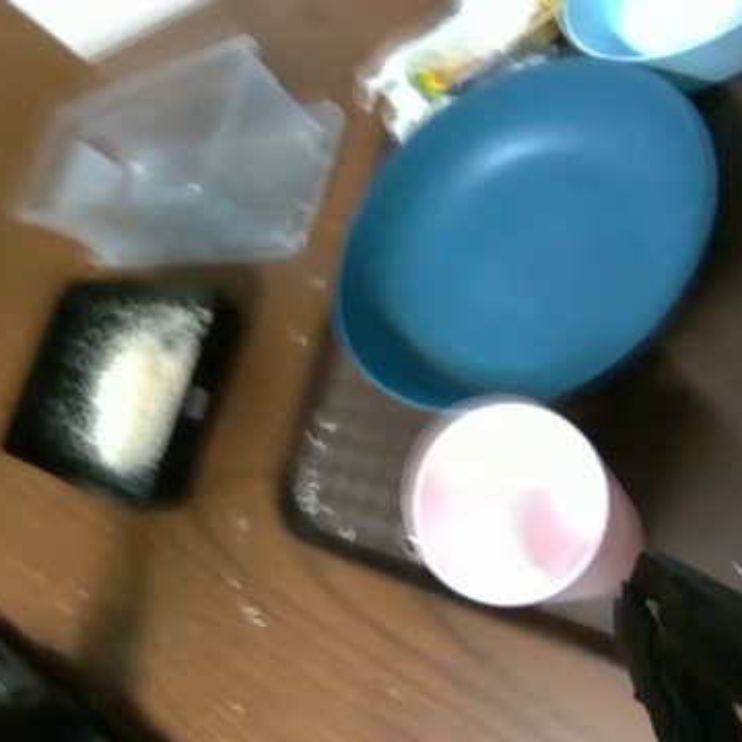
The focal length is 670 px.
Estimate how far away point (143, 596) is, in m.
0.506
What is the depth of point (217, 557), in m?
0.467
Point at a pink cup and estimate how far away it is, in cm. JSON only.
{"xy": [522, 518], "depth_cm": 29.6}
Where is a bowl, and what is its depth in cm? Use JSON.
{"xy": [701, 40], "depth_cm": 31.1}
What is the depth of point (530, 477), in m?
0.289
